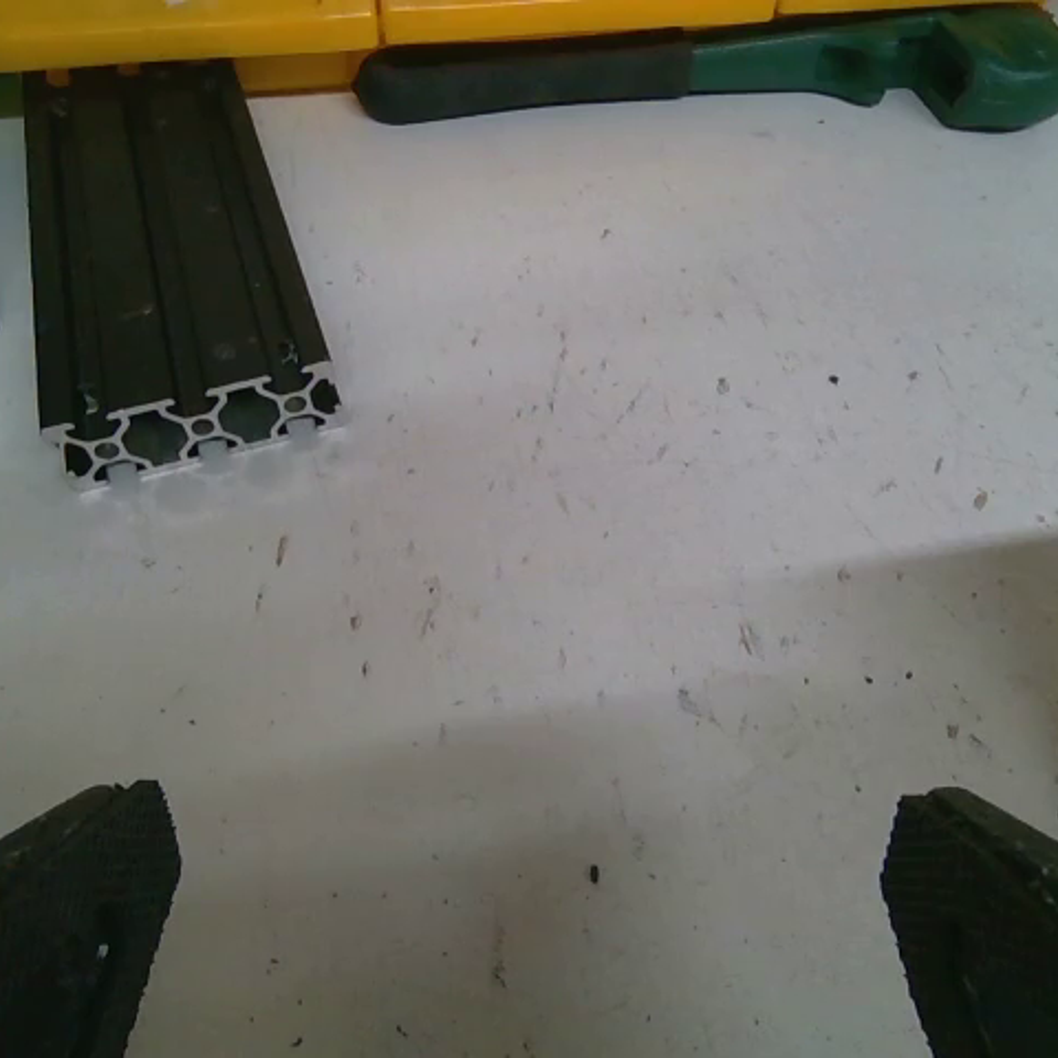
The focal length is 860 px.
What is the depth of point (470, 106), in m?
0.27
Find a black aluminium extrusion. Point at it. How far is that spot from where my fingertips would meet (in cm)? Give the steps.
Where the fingertips would meet: at (538, 841), depth ~ 9.5 cm
Black aluminium extrusion: at (168, 265), depth ~ 20.2 cm
Forward = object depth - fingertip depth = 20.2 - 9.5 = 10.7 cm
Right of the fingertips ~ -8.7 cm
Down from the fingertips ~ -9.8 cm
Total distance = sqrt(forward**2 + right**2 + down**2) = sqrt(10.7**2 + (-8.7)**2 + (-9.8)**2) = 16.9 cm
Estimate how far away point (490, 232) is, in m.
0.24
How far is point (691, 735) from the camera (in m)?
0.15
